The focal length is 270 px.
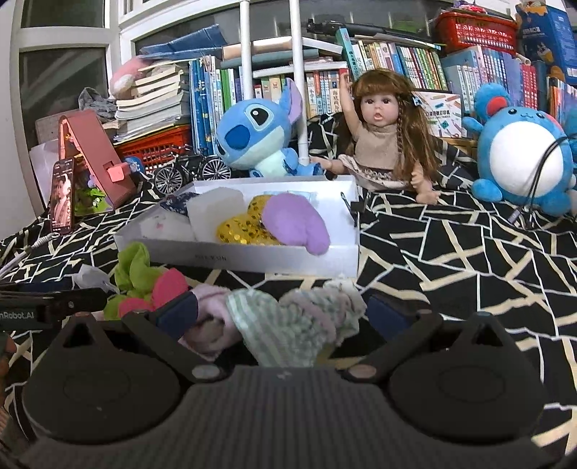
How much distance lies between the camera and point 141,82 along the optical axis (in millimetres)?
531

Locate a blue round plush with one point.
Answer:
(523, 159)

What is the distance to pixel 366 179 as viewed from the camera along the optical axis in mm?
446

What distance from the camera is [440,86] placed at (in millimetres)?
477

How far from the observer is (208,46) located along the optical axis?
0.583m

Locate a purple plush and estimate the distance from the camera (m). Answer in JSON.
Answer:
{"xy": [299, 224], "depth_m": 0.252}

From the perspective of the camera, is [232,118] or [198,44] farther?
[198,44]

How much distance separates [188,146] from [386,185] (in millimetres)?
419

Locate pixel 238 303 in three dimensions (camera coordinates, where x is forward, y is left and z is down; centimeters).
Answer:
(14.6, 2.6, 4.1)

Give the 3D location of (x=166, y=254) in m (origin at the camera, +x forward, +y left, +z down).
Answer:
(0.287, 0.136, 0.028)

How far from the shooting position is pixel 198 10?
58.8 centimetres

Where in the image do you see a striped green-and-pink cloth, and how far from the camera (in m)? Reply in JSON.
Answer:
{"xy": [292, 318], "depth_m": 0.147}

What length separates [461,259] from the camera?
24.8cm

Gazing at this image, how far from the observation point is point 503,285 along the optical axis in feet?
0.652

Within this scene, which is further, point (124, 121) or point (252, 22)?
point (252, 22)

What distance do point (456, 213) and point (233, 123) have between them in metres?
0.387

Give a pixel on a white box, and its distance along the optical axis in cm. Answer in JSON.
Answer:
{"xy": [252, 258], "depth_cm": 25.8}

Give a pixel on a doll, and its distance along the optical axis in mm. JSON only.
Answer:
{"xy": [382, 134], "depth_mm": 419}

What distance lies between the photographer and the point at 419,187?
0.398 metres

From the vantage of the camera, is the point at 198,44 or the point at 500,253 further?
the point at 198,44

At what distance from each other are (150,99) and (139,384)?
2.089 ft
